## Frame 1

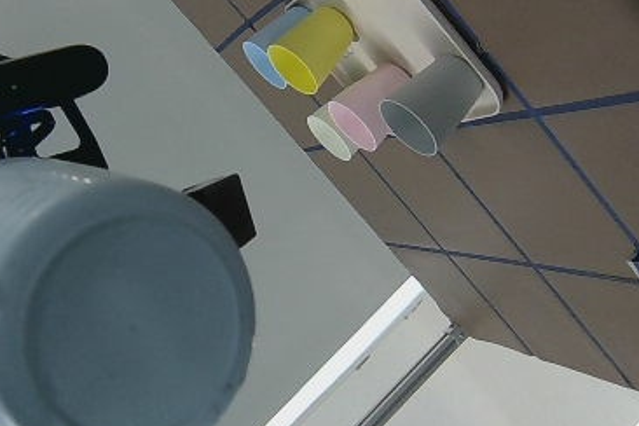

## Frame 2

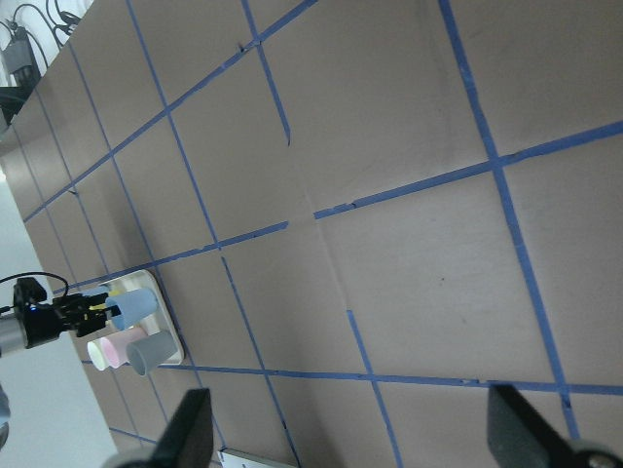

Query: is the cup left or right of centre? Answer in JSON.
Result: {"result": "left"}
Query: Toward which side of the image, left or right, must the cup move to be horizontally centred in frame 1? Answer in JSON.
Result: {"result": "left"}
